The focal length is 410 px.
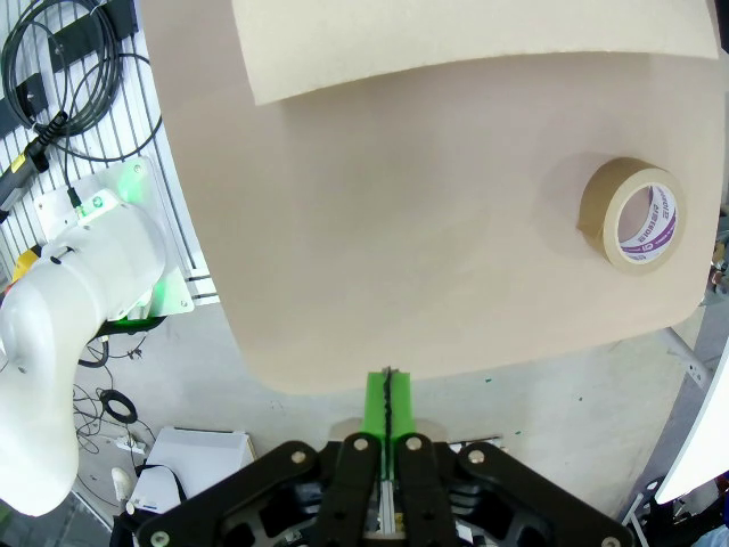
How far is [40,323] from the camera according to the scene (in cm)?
30.0

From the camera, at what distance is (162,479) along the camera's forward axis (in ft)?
5.006

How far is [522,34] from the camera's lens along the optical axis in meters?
0.199

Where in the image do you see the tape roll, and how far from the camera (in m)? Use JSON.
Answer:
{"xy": [635, 212], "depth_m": 0.363}

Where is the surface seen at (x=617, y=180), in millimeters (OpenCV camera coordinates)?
(229, -93, 311)

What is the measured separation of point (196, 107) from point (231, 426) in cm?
173.8

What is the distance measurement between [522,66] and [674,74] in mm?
183

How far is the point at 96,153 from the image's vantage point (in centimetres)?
46.8

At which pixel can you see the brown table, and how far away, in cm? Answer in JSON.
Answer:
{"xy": [399, 228], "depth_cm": 37.4}

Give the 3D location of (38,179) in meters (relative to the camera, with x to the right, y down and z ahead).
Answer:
(-0.516, -0.164, 0.479)

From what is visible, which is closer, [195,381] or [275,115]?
[275,115]

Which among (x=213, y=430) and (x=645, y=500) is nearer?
(x=213, y=430)

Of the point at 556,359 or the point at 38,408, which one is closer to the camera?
the point at 38,408

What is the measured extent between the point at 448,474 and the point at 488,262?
317 mm

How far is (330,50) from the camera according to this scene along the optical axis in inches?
8.25

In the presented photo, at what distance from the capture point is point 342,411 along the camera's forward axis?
1700 millimetres

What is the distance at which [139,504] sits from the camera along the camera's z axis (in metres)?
1.391

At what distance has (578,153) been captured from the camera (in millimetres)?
337

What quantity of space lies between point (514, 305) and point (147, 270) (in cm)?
46.4
